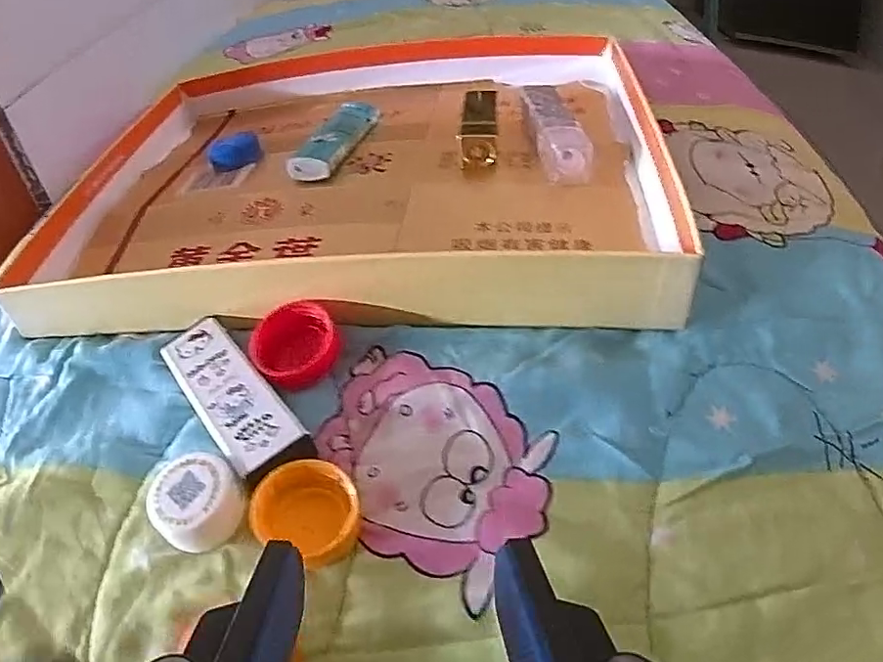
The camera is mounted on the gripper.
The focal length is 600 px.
For the red cap, the width is three centimetres.
The photo places the gold lighter at a depth of twenty-six centimetres.
Measured from the camera, the orange lid at (309, 505) is seventeen centimetres away.
A straight line from the red cap at (298, 341) to the gold lighter at (477, 125) would be fourteen centimetres long.
